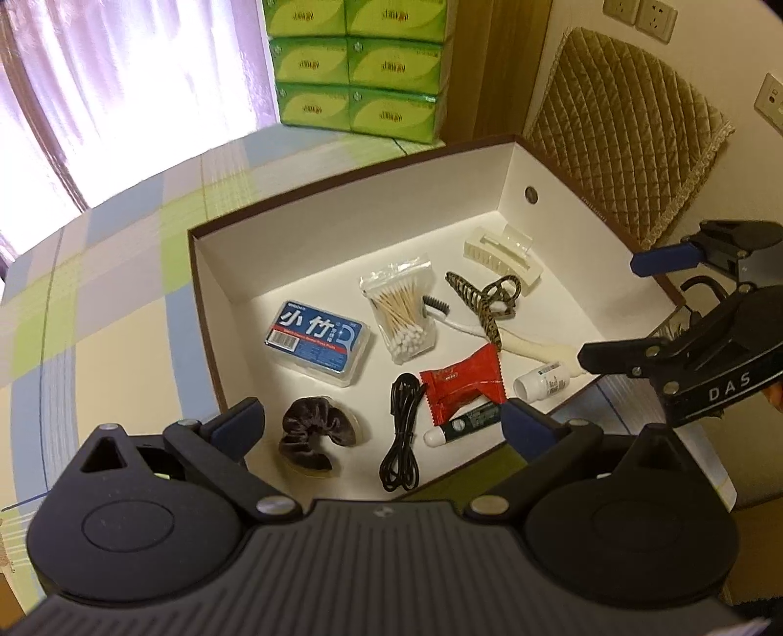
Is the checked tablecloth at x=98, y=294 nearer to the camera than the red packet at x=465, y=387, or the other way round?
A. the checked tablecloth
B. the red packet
B
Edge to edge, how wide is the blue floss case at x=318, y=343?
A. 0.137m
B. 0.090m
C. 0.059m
C
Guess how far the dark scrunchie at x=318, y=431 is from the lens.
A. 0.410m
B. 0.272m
B
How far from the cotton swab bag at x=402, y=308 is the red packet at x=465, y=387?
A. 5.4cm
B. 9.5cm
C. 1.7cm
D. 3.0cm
B
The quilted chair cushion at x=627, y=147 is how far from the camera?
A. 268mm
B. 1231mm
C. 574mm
C
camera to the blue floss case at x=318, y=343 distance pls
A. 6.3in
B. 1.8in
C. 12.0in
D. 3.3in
C
